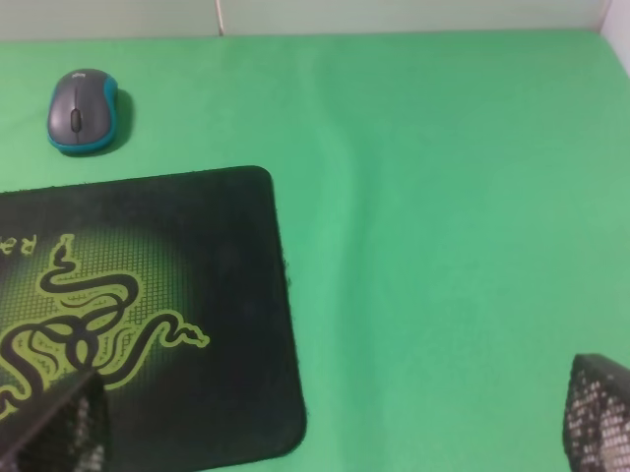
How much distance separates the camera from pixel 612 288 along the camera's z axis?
43.3 cm

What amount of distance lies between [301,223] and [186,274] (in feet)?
0.320

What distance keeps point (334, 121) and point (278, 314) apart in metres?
0.215

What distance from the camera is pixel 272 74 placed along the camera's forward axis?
0.601 m

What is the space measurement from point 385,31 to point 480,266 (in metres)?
0.319

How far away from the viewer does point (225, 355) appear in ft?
1.305

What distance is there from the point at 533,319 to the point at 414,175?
0.157 meters

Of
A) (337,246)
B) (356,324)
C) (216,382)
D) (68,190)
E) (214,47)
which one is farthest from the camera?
(214,47)

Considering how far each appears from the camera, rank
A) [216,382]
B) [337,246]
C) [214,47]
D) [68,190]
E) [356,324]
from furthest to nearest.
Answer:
[214,47]
[68,190]
[337,246]
[356,324]
[216,382]

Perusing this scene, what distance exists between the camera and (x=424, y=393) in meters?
0.381

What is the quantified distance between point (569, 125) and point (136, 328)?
41.3 centimetres

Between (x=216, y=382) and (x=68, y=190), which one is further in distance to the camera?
(x=68, y=190)

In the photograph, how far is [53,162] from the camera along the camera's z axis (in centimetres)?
51.9

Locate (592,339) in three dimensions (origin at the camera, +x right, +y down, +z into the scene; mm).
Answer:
(185, 69, 407)

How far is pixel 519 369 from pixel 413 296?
84mm

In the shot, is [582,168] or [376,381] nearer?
[376,381]

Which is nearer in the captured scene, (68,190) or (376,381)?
(376,381)

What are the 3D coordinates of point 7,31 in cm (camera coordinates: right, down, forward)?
(-32.3, -21.5, 63.1)

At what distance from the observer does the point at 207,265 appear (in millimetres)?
446

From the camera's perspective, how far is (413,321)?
41.5 centimetres

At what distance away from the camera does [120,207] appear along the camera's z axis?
1.587 feet

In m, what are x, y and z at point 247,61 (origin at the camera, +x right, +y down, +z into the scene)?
(-0.071, -0.180, 0.615)

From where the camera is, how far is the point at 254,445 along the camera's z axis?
36.0 centimetres
